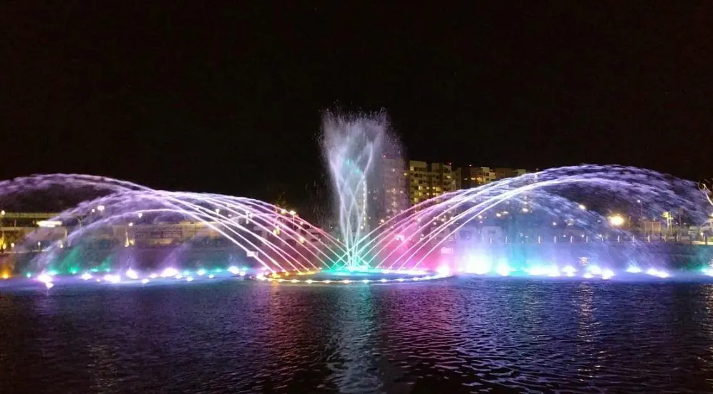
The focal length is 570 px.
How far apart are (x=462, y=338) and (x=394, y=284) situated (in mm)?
13102

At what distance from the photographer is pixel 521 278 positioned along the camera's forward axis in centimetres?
3094

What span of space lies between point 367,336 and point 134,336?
6740 millimetres

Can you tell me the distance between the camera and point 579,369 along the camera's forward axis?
12.5 metres

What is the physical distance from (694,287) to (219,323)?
872 inches

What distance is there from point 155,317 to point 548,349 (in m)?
12.9

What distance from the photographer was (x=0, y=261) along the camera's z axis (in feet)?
140

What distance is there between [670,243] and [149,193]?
52305 mm

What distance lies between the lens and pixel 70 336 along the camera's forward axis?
16422 millimetres

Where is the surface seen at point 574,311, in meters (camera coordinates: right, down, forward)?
(7.66, 4.00, 19.92)

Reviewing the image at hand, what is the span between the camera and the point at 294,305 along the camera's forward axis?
72.2 ft

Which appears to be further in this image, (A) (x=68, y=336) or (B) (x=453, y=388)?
(A) (x=68, y=336)

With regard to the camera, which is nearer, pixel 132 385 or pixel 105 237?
pixel 132 385

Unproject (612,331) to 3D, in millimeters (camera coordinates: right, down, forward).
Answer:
(7396, 3875, 16391)

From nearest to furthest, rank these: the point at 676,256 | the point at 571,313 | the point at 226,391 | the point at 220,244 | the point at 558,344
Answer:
the point at 226,391
the point at 558,344
the point at 571,313
the point at 676,256
the point at 220,244

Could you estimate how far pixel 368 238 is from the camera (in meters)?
66.7

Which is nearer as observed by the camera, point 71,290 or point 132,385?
point 132,385

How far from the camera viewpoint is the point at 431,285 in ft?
92.1

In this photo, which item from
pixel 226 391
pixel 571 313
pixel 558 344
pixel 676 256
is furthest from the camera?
pixel 676 256

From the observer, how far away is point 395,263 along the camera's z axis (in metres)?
45.4

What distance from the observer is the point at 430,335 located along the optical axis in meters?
16.0

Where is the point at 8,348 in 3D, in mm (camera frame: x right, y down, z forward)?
(-9324, 4050, 15203)

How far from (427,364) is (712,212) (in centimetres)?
8235
